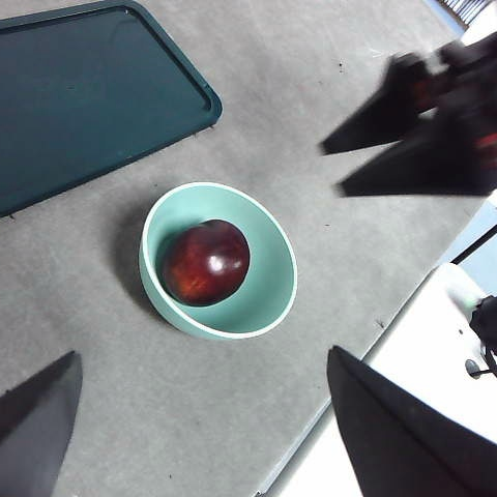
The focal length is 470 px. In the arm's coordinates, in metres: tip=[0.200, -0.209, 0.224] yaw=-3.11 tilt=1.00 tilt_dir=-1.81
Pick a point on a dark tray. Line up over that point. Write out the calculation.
Dark tray: pixel (36, 104)
Where the gripper would land: (81, 476)
Offset right in the image ≈ -0.078 m
Offset up in the image ≈ 0.271 m
Image right, in the arm's axes = (cos(yaw), sin(yaw)) = (cos(-3.11), sin(-3.11)) = (-1.000, -0.032)
Image up, in the arm's axes = (-sin(yaw), cos(yaw)) = (0.032, -1.000)
Move = offset right * image right + offset up * image up = -0.078 * (-1.000, -0.032) + 0.271 * (0.032, -1.000) = (0.087, -0.269) m
New position = tip + move = (0.200, -0.209) + (0.087, -0.269) = (0.287, -0.478) m
Distance to move = sqrt(0.087^2 + (-0.269)^2) = 0.283 m
Lined up already (within 0.02 m)? 0.283 >= 0.02, so no
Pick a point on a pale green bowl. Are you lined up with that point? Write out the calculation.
Pale green bowl: pixel (257, 308)
Where the gripper would land: (81, 476)
Offset right in the image ≈ 0.109 m
Offset up in the image ≈ 0.116 m
Image right, in the arm's axes = (cos(yaw), sin(yaw)) = (cos(-3.11), sin(-3.11)) = (-1.000, -0.032)
Image up, in the arm's axes = (-sin(yaw), cos(yaw)) = (0.032, -1.000)
Move = offset right * image right + offset up * image up = 0.109 * (-1.000, -0.032) + 0.116 * (0.032, -1.000) = (-0.105, -0.119) m
New position = tip + move = (0.200, -0.209) + (-0.105, -0.119) = (0.095, -0.328) m
Distance to move = sqrt((-0.105)^2 + (-0.119)^2) = 0.159 m
Lined up (within 0.02 m)? 0.159 >= 0.02, so no
